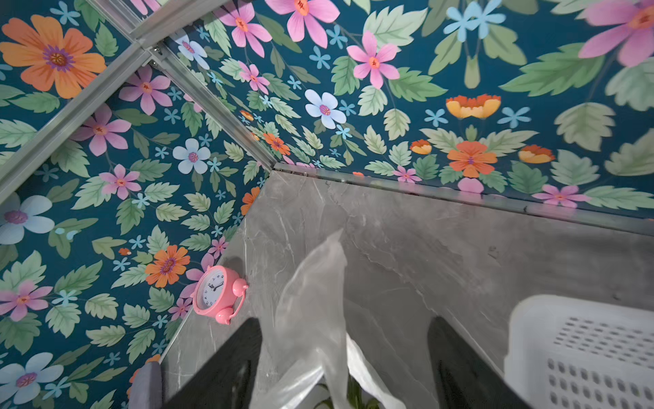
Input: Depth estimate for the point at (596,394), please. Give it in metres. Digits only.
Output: 0.250
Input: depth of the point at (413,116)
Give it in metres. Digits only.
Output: 0.346
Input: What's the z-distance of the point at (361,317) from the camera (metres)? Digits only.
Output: 0.401
